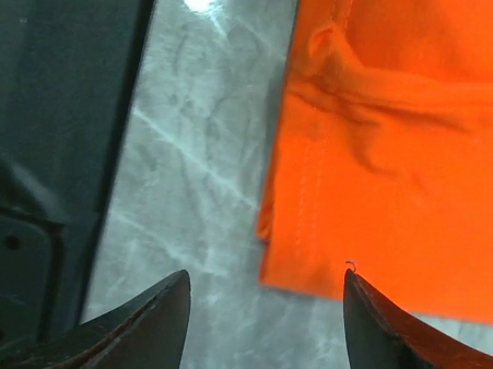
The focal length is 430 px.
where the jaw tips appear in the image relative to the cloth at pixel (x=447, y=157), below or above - Below.
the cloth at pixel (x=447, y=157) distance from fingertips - 8.9cm.
